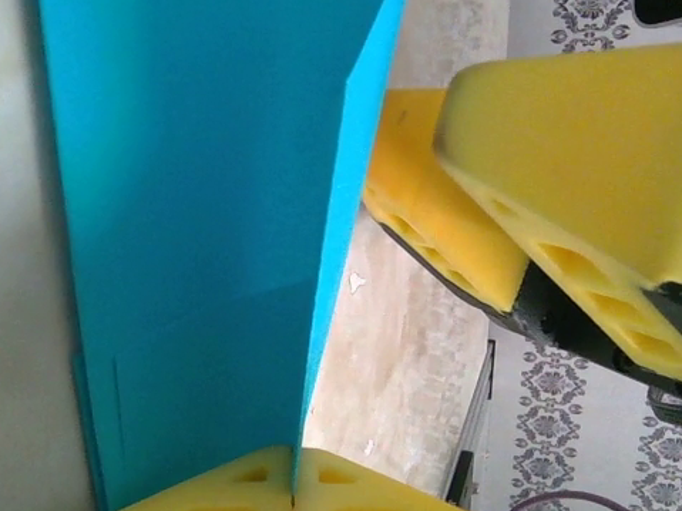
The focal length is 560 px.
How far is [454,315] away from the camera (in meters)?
0.385

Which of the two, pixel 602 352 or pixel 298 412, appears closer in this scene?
pixel 298 412

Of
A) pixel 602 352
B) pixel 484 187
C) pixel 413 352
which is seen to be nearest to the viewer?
pixel 484 187

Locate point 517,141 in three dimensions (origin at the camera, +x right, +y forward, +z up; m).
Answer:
(0.025, 0.082, 0.016)

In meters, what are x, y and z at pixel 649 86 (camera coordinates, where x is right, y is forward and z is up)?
(0.040, 0.076, 0.022)

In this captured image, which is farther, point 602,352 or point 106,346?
point 602,352

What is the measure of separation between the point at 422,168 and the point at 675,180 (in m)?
0.057

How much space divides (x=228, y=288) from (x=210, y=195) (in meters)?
0.012

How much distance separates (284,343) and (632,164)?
2.02 inches

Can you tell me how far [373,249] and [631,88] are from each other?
0.402ft

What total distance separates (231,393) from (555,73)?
2.48 inches

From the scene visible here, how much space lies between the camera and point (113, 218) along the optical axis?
65 mm

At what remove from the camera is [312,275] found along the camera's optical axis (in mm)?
67

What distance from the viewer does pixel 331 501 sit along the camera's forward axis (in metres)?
0.071

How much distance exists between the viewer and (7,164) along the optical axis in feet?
0.197

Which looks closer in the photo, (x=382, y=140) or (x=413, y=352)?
(x=382, y=140)

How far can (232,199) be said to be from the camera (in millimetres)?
64

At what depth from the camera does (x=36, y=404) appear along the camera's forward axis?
0.216ft

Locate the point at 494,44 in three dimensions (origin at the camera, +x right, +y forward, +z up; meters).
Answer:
(0.119, 0.455, 0.165)

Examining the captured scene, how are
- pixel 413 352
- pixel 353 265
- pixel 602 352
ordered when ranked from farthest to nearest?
pixel 413 352 > pixel 353 265 > pixel 602 352

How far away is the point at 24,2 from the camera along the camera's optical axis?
61mm

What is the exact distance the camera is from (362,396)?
7.80 inches

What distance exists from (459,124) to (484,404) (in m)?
0.622
